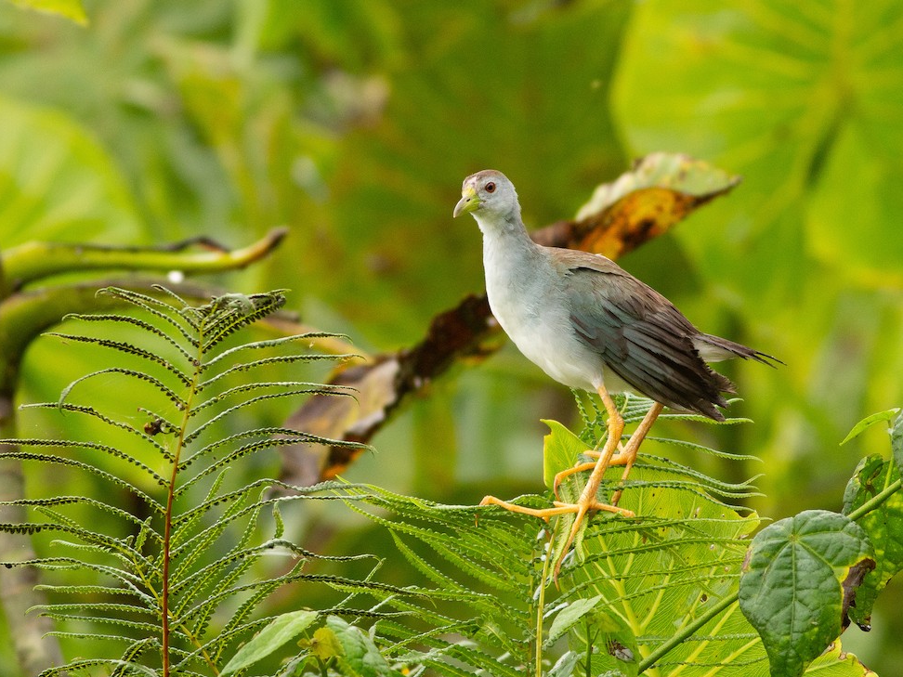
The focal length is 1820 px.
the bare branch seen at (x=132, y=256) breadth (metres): 0.02
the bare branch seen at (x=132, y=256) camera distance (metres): 1.40
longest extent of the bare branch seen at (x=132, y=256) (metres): 0.21
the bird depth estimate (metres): 1.05
